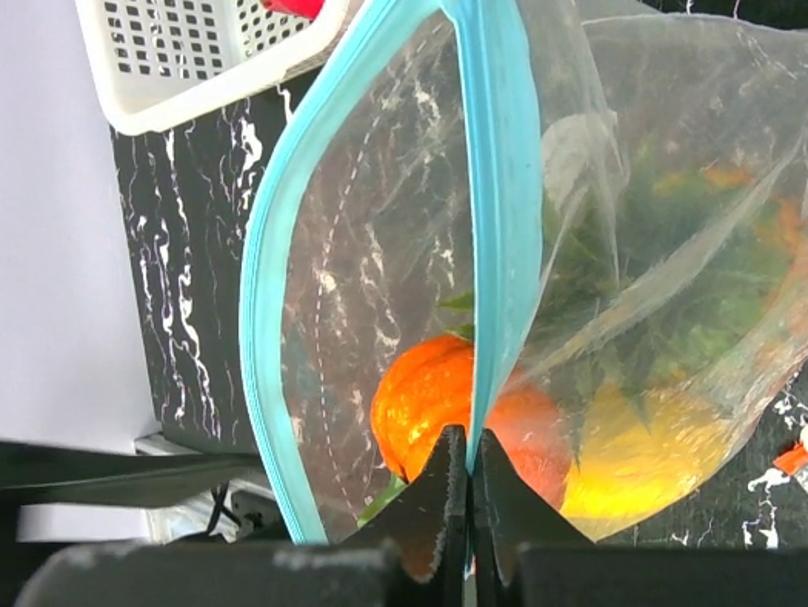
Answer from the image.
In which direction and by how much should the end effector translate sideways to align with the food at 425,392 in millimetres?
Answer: left by 15 millimetres
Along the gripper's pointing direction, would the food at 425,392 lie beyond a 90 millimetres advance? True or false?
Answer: false
